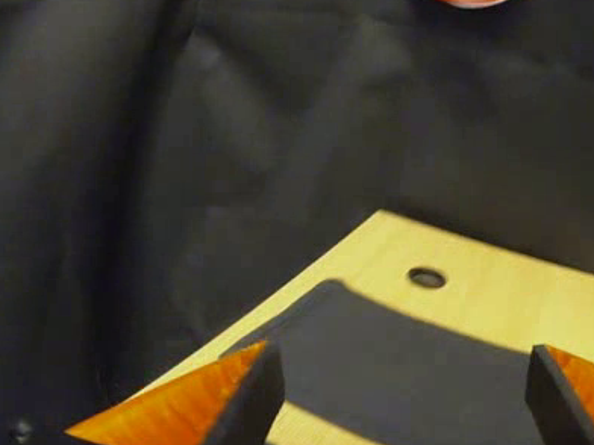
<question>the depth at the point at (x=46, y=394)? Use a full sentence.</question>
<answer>Along the camera's viewing axis, the point at (x=46, y=394) is 32.0 in out.</answer>
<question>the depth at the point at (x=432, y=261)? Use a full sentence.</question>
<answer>Along the camera's viewing axis, the point at (x=432, y=261) is 28.0 in out.</answer>
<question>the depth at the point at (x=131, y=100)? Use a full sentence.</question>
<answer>Along the camera's viewing axis, the point at (x=131, y=100) is 28.8 in out.</answer>
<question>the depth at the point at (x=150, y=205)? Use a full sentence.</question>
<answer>Along the camera's viewing axis, the point at (x=150, y=205) is 35.3 in out.</answer>
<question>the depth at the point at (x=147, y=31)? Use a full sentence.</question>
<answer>Along the camera's viewing axis, the point at (x=147, y=31) is 26.7 in out.</answer>
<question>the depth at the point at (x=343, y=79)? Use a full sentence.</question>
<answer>Along the camera's viewing axis, the point at (x=343, y=79) is 28.5 in out.</answer>
